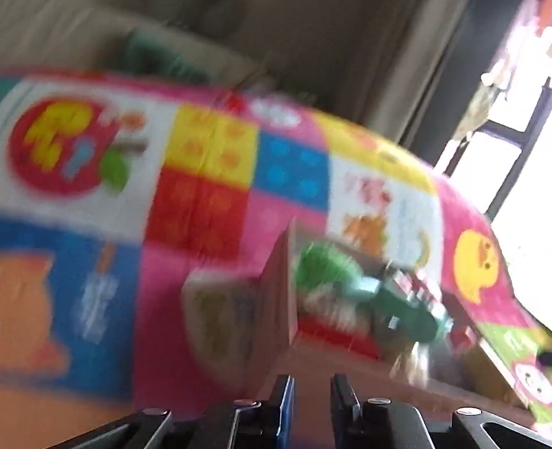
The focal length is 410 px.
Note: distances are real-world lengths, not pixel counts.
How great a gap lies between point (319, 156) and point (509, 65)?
2.404 metres

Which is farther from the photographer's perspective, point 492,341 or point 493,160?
point 493,160

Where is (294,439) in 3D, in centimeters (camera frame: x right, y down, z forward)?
(1.0, 12.8, 22.3)

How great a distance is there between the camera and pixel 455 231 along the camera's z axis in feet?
1.927

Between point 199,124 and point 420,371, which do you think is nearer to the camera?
point 420,371

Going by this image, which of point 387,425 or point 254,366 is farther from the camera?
point 254,366

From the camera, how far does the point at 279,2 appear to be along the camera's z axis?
1180mm

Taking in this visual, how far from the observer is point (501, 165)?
2.707 m

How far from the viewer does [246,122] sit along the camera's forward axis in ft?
1.619

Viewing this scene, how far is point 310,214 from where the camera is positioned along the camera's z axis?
47.2cm

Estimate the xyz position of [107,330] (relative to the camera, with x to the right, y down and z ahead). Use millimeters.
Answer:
(-112, 66, 247)

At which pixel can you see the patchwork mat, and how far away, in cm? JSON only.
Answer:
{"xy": [50, 262], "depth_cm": 28.4}

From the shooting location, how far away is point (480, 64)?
107.9 centimetres

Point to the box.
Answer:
(277, 305)

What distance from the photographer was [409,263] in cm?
52.4

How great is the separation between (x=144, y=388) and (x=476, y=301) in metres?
0.522

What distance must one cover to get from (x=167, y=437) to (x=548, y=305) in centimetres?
270.1

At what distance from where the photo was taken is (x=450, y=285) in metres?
0.553

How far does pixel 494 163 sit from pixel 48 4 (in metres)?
2.949
